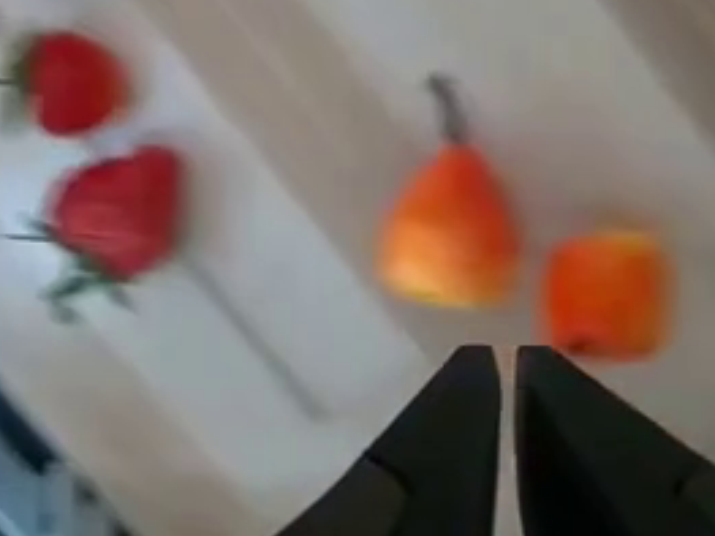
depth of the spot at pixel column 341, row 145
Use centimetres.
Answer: around 21.4 cm
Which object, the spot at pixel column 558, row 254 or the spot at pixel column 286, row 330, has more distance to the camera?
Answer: the spot at pixel column 286, row 330
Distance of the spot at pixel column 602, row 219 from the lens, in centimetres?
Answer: around 19.5 cm
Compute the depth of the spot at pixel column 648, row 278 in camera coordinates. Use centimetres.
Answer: around 18.1 cm
